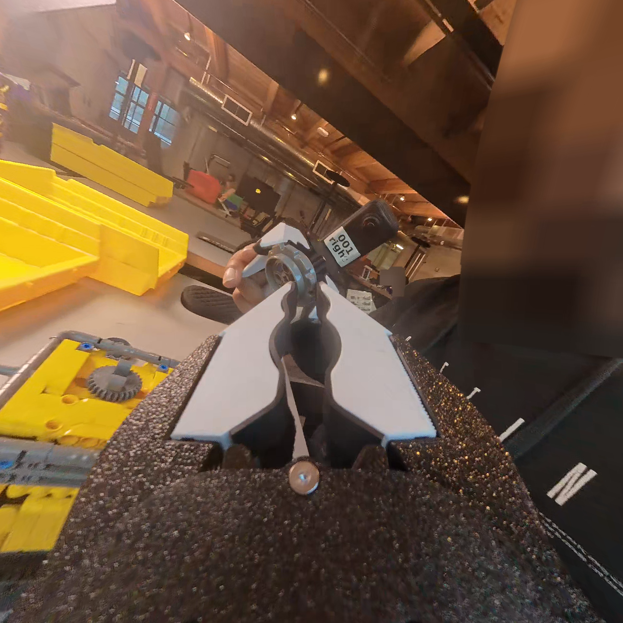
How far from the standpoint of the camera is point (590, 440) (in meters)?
0.190

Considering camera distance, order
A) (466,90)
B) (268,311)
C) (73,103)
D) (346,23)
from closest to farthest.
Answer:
1. (268,311)
2. (346,23)
3. (466,90)
4. (73,103)

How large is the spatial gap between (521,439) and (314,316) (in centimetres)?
19.7

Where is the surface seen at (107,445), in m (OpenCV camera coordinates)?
(-0.048, 0.032, 0.062)

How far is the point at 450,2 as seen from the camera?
6.917ft

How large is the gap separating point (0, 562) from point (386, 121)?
4725 millimetres

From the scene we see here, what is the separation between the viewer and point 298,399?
1.823 feet

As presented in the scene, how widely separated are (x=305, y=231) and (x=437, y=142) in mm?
4566

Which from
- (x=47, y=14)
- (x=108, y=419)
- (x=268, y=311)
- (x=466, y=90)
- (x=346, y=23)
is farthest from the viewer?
(x=466, y=90)

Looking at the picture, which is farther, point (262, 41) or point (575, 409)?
point (262, 41)

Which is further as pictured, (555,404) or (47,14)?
(47,14)

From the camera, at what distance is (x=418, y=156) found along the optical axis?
4.017 meters

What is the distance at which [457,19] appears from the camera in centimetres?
219.8

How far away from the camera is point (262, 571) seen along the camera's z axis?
0.134 feet

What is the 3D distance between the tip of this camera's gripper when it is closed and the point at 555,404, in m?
0.223

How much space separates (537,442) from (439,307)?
0.197 metres

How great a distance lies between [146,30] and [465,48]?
4.732 meters

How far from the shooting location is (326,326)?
10.5 centimetres

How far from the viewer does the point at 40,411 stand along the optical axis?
125 millimetres

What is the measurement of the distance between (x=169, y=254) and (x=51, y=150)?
56.1cm

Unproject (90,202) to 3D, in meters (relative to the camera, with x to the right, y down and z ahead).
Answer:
(-0.477, -0.234, 0.563)

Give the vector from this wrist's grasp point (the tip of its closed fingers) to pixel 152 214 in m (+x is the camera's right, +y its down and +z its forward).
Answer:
(-0.505, -0.293, 0.675)

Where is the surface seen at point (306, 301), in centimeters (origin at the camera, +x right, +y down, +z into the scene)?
(-0.3, -0.6, 15.8)

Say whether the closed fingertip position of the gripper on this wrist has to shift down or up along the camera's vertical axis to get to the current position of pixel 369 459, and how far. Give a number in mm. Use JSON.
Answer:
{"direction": "down", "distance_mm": 47}

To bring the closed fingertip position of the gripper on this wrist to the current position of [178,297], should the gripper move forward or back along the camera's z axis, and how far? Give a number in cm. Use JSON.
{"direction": "forward", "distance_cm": 39.6}

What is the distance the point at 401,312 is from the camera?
0.420 m

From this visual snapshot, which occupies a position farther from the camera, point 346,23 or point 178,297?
point 346,23
